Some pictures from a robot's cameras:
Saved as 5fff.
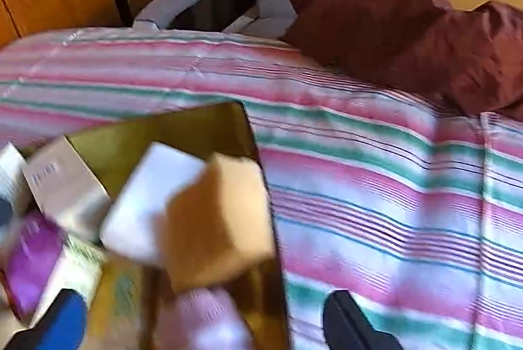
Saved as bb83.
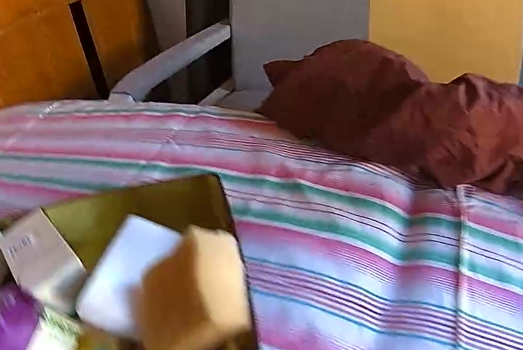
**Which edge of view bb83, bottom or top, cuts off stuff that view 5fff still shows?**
Bottom.

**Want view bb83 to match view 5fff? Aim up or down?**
Down.

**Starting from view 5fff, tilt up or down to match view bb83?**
Up.

